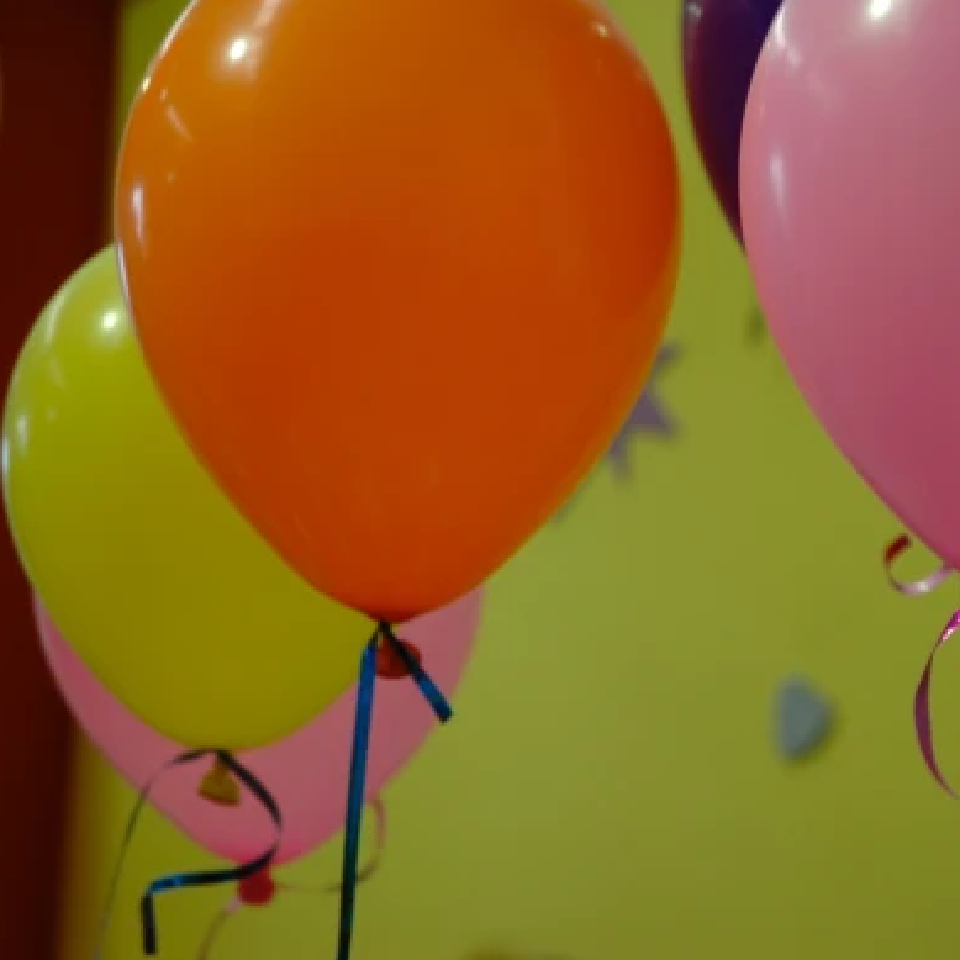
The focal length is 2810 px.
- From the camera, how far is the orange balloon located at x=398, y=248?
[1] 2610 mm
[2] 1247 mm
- [2] 1247 mm
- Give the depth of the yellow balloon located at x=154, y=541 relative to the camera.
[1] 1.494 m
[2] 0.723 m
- [1] 1.494 m
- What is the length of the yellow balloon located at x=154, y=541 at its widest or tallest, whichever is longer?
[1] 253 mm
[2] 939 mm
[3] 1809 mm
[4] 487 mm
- [1] 253 mm
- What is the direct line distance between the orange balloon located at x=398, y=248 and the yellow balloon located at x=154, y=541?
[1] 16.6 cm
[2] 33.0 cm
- [2] 33.0 cm
